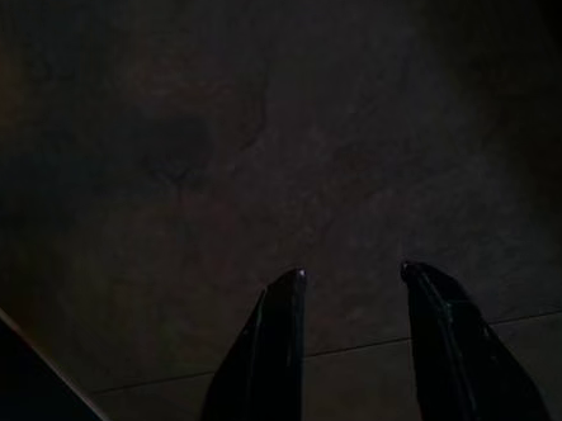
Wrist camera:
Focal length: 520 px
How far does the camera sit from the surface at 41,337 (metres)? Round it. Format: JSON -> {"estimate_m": 0.46}
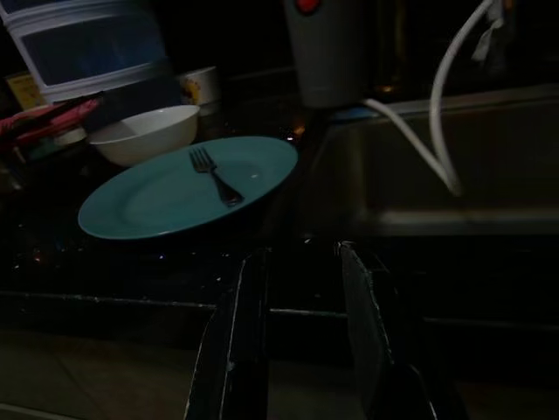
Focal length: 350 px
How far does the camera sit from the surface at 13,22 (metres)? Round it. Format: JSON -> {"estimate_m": 0.54}
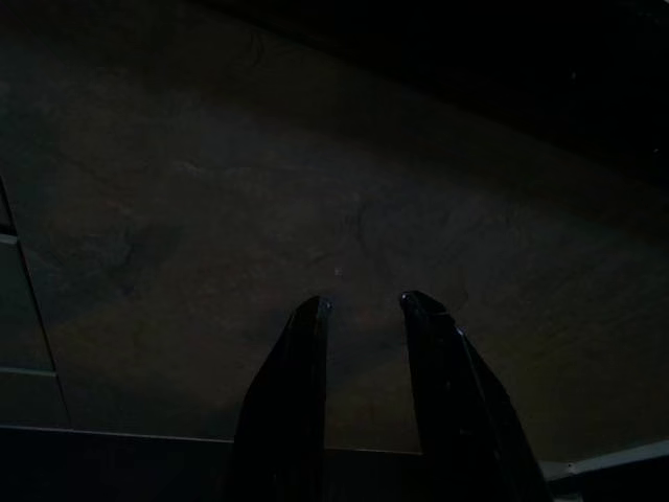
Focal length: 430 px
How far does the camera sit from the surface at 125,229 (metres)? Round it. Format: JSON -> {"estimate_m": 0.27}
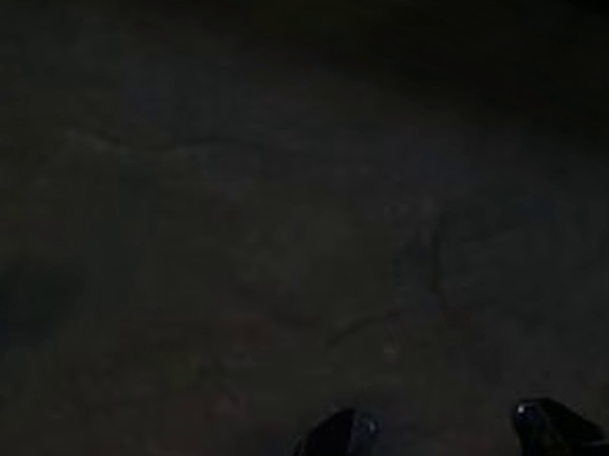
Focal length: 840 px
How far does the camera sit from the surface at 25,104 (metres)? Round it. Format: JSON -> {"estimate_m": 0.24}
